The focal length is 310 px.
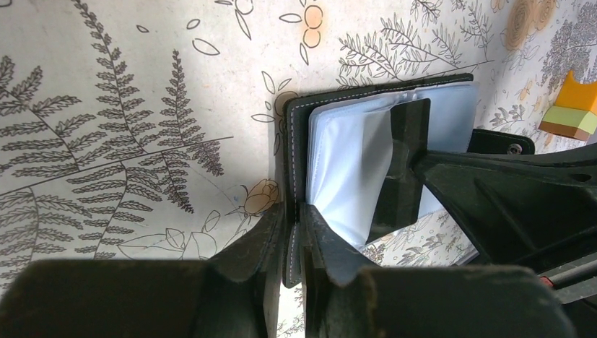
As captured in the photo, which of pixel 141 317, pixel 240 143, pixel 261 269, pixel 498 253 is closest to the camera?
pixel 141 317

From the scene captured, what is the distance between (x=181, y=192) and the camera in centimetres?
12.0

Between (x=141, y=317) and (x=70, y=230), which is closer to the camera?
(x=141, y=317)

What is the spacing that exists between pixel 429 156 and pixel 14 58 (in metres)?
0.190

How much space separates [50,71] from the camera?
0.085 meters

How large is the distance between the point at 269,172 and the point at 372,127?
0.063 metres

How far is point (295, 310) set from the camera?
192 mm

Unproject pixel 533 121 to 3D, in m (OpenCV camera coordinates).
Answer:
(0.245, -0.049, 0.322)

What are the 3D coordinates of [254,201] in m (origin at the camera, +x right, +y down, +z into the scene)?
(-0.020, 0.015, 0.143)

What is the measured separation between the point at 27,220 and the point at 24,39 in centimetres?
5.3

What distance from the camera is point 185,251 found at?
13.0 cm

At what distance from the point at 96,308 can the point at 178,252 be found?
106mm

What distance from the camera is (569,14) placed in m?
0.281

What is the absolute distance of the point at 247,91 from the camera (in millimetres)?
122

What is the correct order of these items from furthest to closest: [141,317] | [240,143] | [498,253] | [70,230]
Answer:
1. [498,253]
2. [240,143]
3. [70,230]
4. [141,317]

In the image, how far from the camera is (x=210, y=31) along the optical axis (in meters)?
0.106

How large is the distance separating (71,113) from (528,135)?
39.4 centimetres

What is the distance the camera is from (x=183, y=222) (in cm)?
12.5

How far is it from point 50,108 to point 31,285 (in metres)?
0.078

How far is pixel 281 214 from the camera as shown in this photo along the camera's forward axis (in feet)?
0.426

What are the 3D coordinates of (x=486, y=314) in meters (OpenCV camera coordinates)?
(0.018, 0.014, 0.030)

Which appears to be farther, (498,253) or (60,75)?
(498,253)
